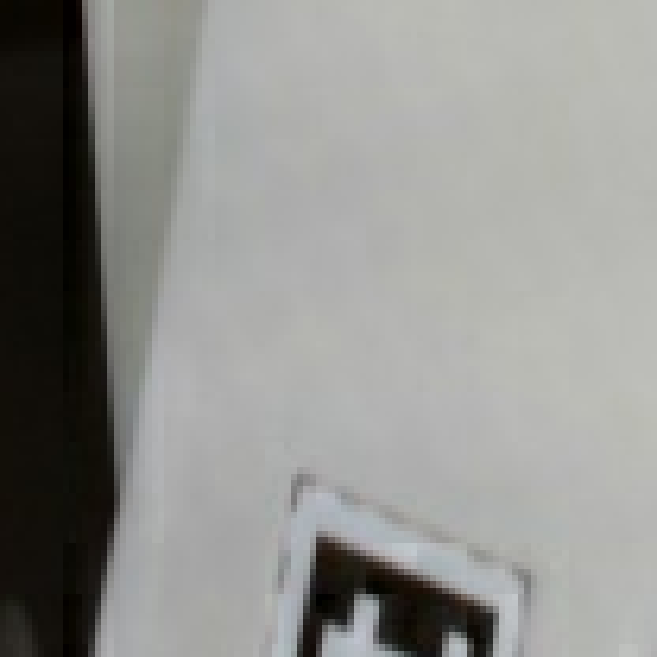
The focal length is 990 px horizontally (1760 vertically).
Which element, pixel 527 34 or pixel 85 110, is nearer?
pixel 527 34

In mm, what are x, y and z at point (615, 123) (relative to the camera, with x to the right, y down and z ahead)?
(29, -12, 99)

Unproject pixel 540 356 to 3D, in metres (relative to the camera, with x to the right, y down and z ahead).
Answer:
(0.022, 0.002, 0.101)

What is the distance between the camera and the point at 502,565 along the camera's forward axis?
0.338 ft

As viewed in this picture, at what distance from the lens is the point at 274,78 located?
9.7 cm

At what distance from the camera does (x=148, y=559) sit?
102mm

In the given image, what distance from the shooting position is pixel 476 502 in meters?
0.102

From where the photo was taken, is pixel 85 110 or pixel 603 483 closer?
pixel 603 483

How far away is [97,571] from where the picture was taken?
0.273 m

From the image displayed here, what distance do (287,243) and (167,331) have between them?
0.012 m

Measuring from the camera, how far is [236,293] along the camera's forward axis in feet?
0.326

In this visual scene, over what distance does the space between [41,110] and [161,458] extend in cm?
17.4

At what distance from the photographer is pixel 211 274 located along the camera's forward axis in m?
0.099

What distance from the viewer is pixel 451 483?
0.102m

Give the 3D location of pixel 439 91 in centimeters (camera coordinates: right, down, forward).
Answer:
(1.1, -1.3, 9.8)

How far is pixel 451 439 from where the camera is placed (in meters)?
0.102

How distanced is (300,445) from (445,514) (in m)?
0.015

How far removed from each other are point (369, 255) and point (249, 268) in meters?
0.012
